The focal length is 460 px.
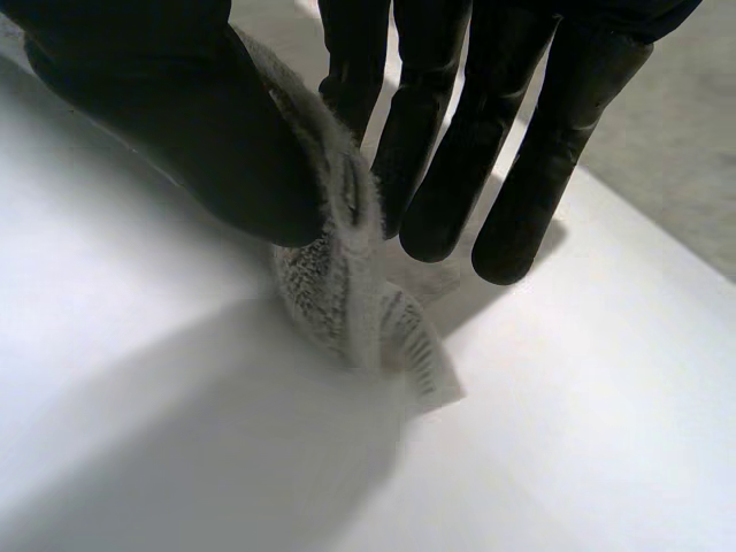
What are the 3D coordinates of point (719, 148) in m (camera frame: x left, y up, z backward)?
(-0.425, 0.148, -0.537)

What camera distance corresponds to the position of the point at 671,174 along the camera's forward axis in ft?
1.877

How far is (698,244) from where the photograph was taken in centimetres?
57.8

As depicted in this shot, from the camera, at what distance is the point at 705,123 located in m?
0.536

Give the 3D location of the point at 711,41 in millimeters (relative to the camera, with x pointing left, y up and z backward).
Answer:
(-393, 261, -509)

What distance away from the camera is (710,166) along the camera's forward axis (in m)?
0.547

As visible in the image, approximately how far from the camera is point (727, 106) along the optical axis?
520mm

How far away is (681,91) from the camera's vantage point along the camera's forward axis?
0.539m

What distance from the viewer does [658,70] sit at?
0.545m

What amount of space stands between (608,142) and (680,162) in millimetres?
87

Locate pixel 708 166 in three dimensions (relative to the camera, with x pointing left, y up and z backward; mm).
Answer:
(-421, 129, -547)

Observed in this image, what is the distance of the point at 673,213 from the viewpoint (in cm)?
58.5

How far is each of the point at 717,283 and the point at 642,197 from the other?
0.491 ft

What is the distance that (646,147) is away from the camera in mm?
577
